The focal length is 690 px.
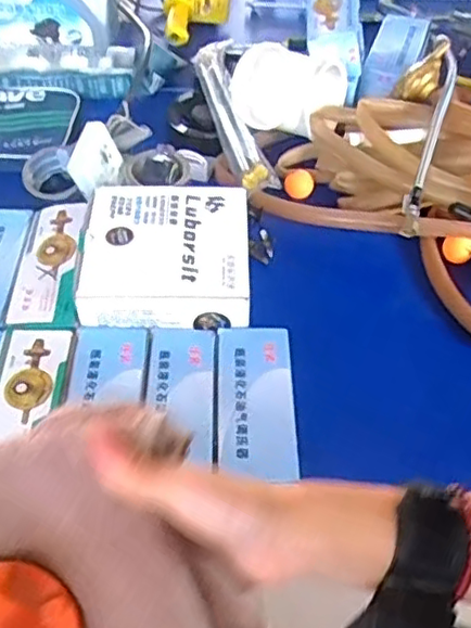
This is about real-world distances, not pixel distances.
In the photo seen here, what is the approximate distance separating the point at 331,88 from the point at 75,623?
0.900m

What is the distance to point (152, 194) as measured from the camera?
0.806m

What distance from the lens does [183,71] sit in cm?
121.1

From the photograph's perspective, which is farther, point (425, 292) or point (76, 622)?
point (425, 292)

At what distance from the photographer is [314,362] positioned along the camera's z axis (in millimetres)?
838

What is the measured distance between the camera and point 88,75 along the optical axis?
1092 mm

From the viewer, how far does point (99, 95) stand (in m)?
1.107

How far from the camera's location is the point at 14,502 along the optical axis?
326 mm

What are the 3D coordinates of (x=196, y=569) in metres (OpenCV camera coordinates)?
(-0.018, 0.123, 0.325)

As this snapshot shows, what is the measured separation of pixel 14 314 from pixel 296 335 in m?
0.325

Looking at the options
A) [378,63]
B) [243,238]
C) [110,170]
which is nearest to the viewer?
[243,238]

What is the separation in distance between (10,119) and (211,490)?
2.790ft

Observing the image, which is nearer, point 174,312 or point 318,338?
point 174,312

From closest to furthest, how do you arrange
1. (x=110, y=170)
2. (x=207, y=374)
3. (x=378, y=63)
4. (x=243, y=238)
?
(x=207, y=374)
(x=243, y=238)
(x=110, y=170)
(x=378, y=63)

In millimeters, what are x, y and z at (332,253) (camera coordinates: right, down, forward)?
(124, -77, 888)

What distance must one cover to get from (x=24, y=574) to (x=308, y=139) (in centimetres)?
82.1

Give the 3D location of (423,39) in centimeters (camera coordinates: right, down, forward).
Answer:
(31.3, -45.3, 117.3)

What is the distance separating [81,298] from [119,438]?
41.3 centimetres

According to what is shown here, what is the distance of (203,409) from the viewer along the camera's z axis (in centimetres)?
66.3

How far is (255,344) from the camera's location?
28.23 inches

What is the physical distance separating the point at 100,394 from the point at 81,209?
250mm

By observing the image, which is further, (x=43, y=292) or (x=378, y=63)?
(x=378, y=63)

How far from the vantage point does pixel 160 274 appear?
729 mm
